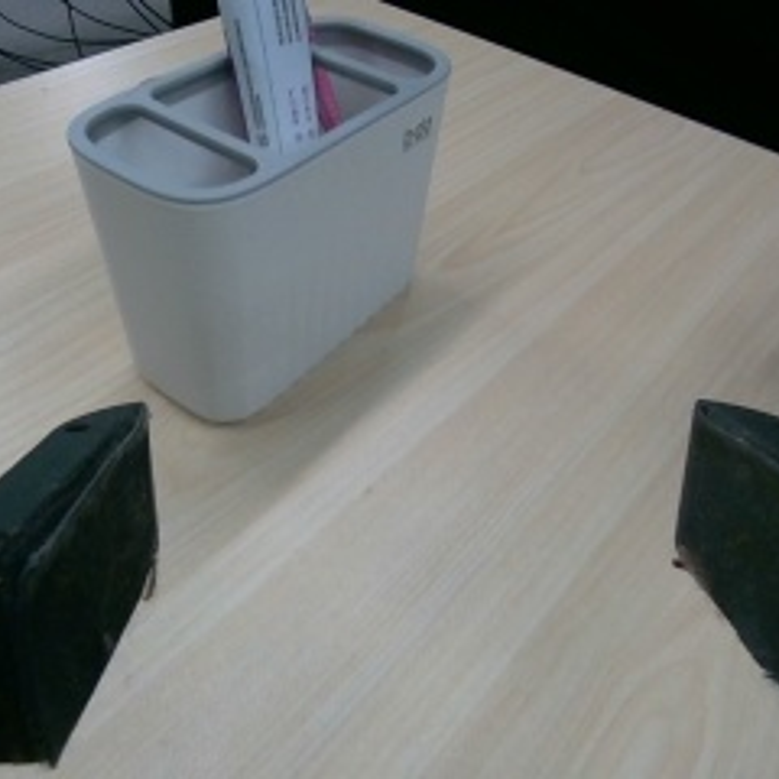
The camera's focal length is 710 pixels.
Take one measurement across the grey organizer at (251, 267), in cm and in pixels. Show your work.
Physical size ≈ 16.6 cm
Edges: (118, 304), (433, 48)
Size in the image = √((433 − 118)² + (304 − 48)²) = 406 px
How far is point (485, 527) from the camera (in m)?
0.271
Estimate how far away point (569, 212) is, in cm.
42.3
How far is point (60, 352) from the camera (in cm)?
31.8
